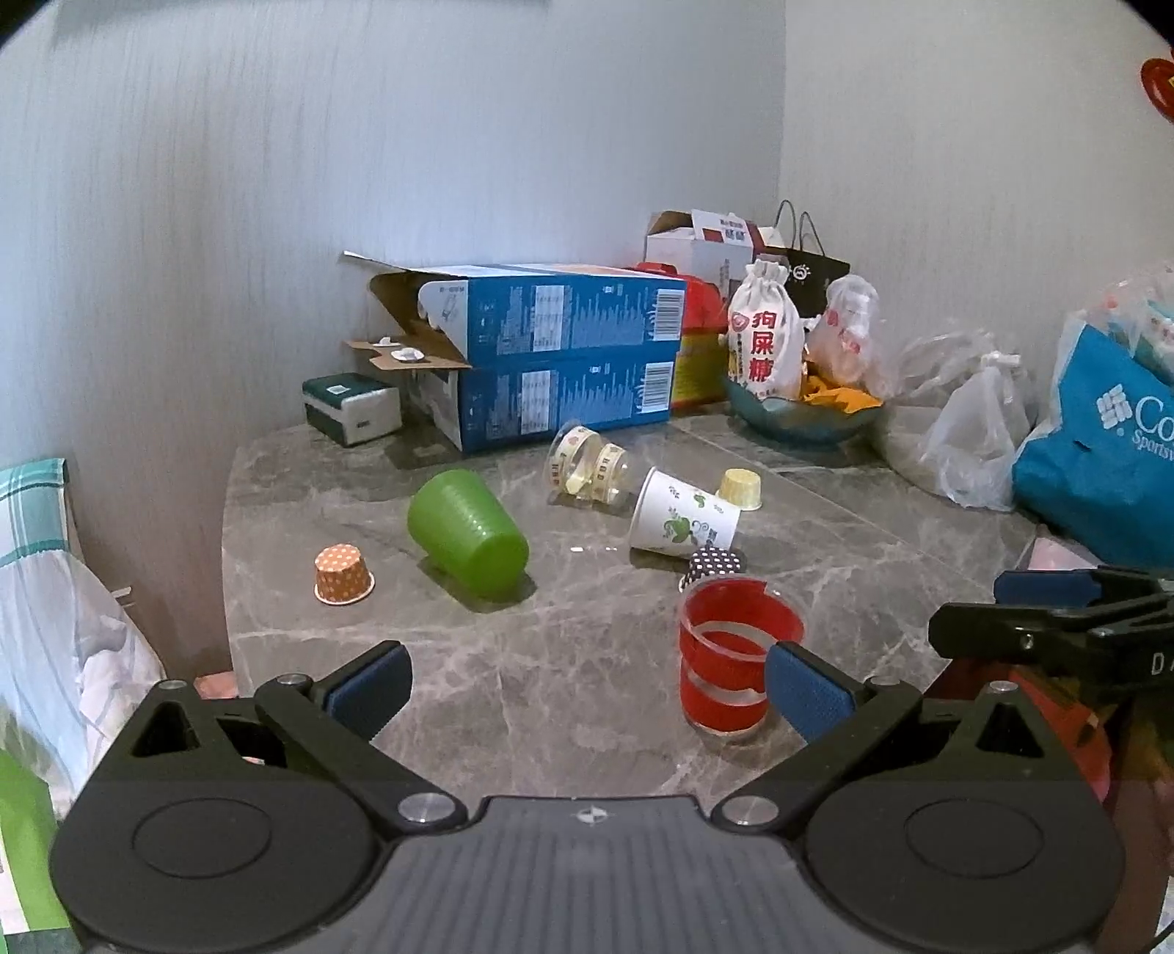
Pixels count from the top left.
What's the green cup at pixel (458,521)'s width, in centimeters?
Answer: 6.5 centimetres
What's the grasp width for the paper cup at pixel (679,518), in centimeters?
Answer: 8.0 centimetres
How long is the green cup at pixel (458,521), as best you can tell, in centimeters?
Answer: 10.3 centimetres
